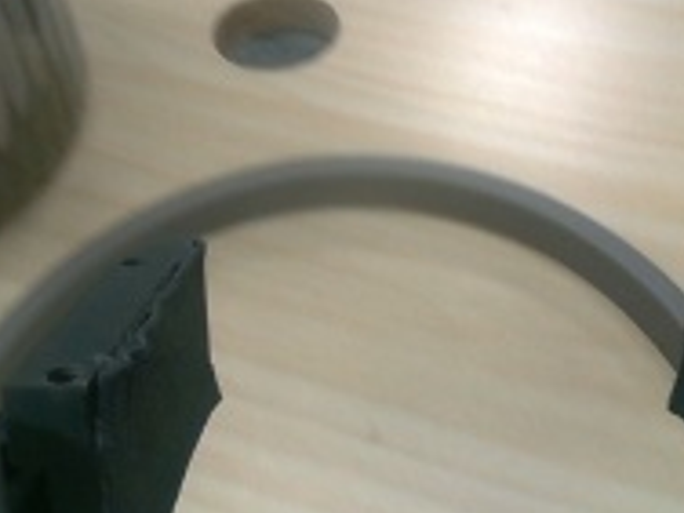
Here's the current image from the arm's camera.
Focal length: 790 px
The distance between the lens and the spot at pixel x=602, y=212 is 247 mm.
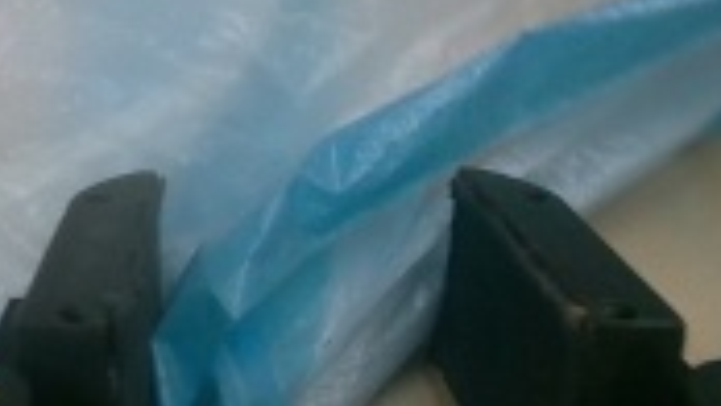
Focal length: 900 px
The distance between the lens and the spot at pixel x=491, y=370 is 86 mm.
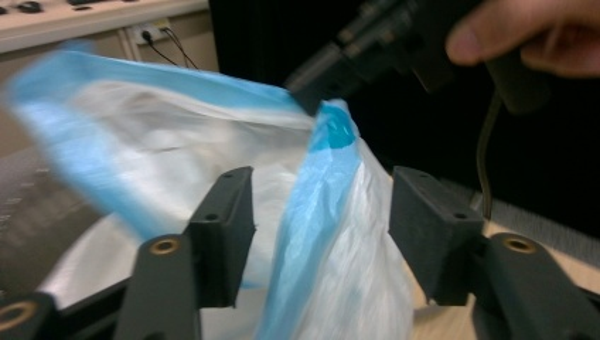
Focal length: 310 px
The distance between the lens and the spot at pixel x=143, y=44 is 1353 mm.
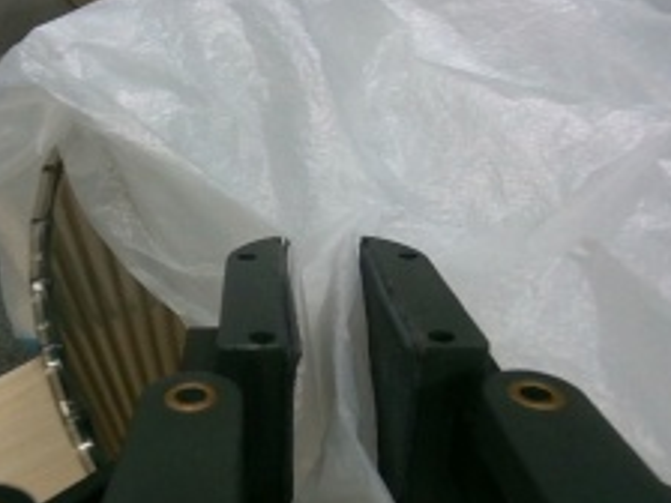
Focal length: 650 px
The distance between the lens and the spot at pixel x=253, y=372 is 75 mm.
